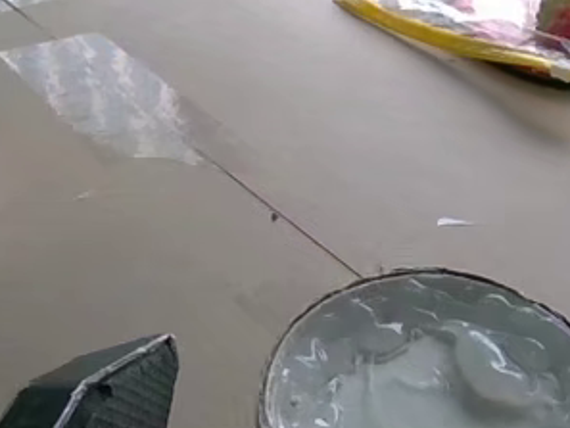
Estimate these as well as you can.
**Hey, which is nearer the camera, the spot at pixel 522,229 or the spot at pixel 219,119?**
The spot at pixel 522,229

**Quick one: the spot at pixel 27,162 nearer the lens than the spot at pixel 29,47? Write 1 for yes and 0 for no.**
1

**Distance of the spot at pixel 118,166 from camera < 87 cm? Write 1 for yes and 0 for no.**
1

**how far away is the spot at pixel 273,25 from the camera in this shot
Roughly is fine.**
49 cm

